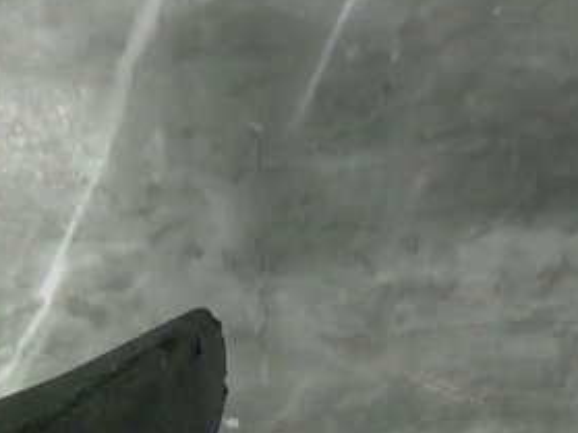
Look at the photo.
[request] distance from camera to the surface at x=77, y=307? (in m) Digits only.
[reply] 0.189
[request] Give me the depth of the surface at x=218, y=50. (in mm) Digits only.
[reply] 167
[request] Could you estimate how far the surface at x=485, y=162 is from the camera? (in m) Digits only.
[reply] 0.175
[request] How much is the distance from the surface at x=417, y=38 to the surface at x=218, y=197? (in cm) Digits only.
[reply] 4.9
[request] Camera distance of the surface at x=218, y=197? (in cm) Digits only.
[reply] 17.9
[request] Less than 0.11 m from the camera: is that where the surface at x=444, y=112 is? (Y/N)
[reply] N
